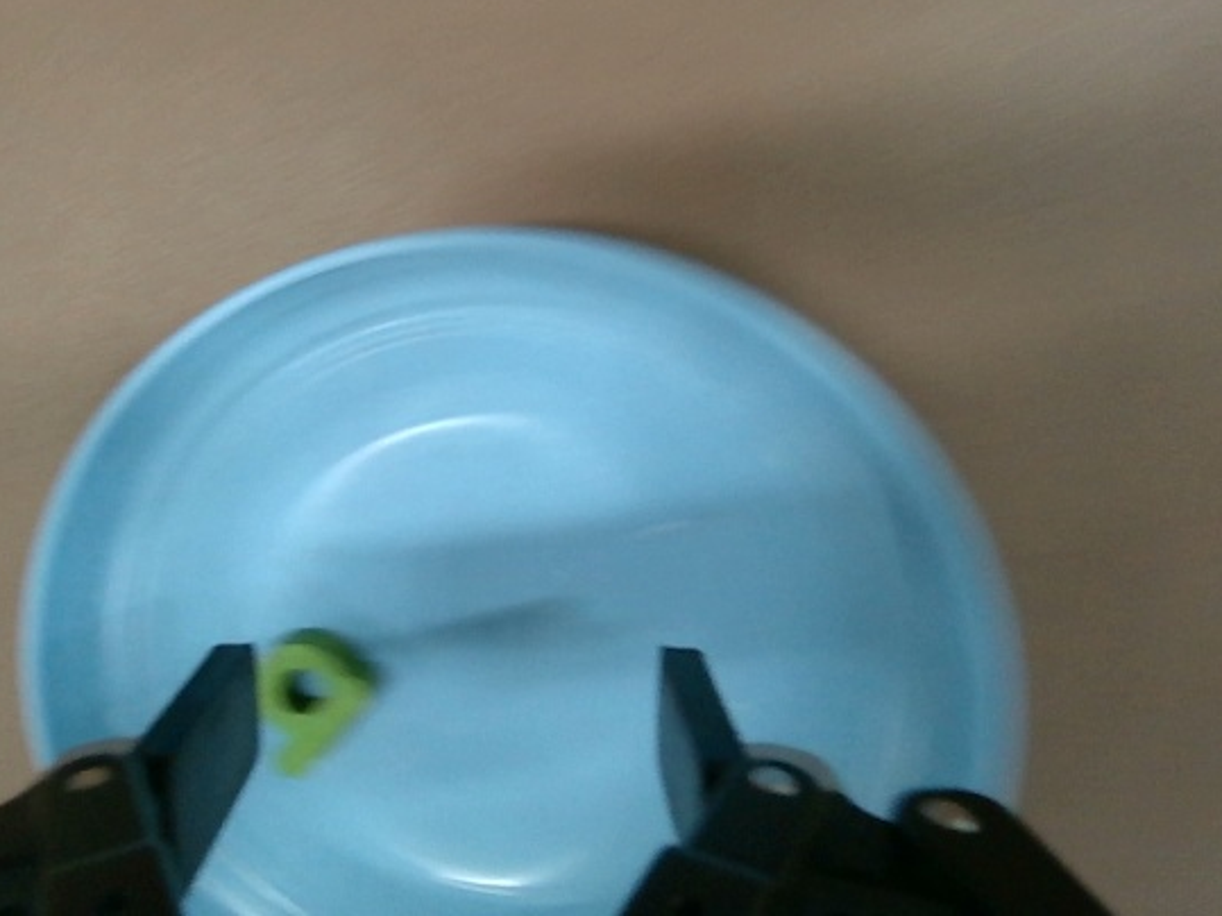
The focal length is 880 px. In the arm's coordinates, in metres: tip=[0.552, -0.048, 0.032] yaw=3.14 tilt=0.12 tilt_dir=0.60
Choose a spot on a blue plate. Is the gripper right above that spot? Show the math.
Blue plate: at (572, 486)
Where the gripper would land: (478, 637)
Error right in the image ≈ 0.021 m
Error up in the image ≈ 0.035 m
Image right, in the arm's axes = (cos(yaw), sin(yaw)) = (cos(3.14), sin(3.14)) = (-1.000, 0.002)
Image up, in the arm's axes = (-sin(yaw), cos(yaw)) = (-0.002, -1.000)
Move = error right × image right + error up × image up = 0.021 × (-1.000, 0.002) + 0.035 × (-0.002, -1.000) = (-0.021, -0.035) m
New position = tip + move = (0.552, -0.048) + (-0.021, -0.035) = (0.531, -0.083) m
Distance to move = √((-0.021)² + (-0.035)²) = 0.041 m
Lined up (within 0.02 m)? 0.041 ≥ 0.02, so no
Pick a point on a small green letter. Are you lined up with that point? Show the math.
Small green letter: at (316, 699)
Where the gripper would land: (478, 637)
Error right in the image ≈ -0.037 m
Error up in the image ≈ -0.014 m
Image right, in the arm's axes = (cos(yaw), sin(yaw)) = (cos(3.14), sin(3.14)) = (-1.000, 0.002)
Image up, in the arm's axes = (-sin(yaw), cos(yaw)) = (-0.002, -1.000)
Move = error right × image right + error up × image up = -0.037 × (-1.000, 0.002) + (-0.014) × (-0.002, -1.000) = (0.037, 0.014) m
New position = tip + move = (0.552, -0.048) + (0.037, 0.014) = (0.589, -0.034) m
Distance to move = √(0.037² + 0.014²) = 0.040 m
Lined up (within 0.02 m)? 0.040 ≥ 0.02, so no
